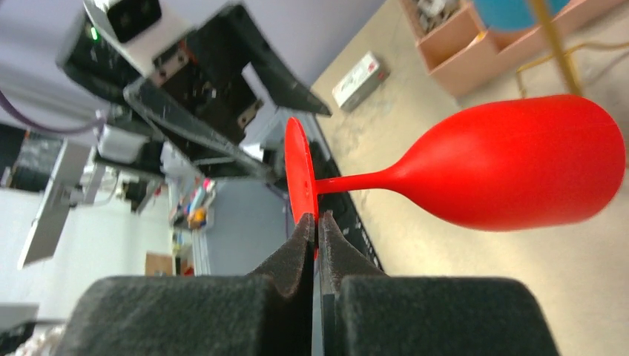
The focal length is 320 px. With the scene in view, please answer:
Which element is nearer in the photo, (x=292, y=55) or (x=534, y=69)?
(x=534, y=69)

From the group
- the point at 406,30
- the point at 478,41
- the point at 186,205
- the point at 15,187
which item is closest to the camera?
the point at 478,41

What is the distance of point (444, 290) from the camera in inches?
1.30

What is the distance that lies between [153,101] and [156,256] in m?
2.975

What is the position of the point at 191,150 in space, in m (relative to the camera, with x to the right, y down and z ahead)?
(-0.108, -0.027, 0.270)

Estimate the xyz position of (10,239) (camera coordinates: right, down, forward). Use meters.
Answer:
(-2.087, 0.380, 2.140)

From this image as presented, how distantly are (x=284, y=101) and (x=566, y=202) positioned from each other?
0.233 meters

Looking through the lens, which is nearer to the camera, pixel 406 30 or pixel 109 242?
pixel 406 30

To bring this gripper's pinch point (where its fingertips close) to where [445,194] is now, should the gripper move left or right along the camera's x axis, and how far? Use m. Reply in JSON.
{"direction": "right", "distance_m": 0.068}

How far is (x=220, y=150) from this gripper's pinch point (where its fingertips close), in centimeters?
13.0

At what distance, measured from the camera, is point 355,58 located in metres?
0.705

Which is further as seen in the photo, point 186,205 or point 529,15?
point 186,205

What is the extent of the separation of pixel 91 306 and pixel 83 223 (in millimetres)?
3115

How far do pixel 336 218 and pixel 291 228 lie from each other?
0.427 feet

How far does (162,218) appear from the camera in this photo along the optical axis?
121.22 inches

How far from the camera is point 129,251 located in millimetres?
2665

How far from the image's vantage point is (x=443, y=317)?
1.24 inches

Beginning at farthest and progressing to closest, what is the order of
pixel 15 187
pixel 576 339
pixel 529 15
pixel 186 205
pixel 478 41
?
1. pixel 15 187
2. pixel 186 205
3. pixel 478 41
4. pixel 576 339
5. pixel 529 15

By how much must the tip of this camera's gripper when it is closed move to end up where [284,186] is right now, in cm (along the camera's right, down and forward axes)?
(-6.3, -0.9, 42.8)

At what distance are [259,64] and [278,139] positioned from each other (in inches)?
21.85

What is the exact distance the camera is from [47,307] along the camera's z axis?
208.7 cm

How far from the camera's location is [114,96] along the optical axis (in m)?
0.300

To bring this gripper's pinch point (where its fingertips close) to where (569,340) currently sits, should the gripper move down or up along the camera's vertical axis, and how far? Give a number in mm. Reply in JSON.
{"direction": "down", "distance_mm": 154}

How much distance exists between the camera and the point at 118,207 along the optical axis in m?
2.810

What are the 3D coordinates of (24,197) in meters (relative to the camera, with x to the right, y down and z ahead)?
(-2.176, 0.105, 2.334)

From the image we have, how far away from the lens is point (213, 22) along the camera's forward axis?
26.3 centimetres

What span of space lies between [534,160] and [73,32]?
13.65 inches
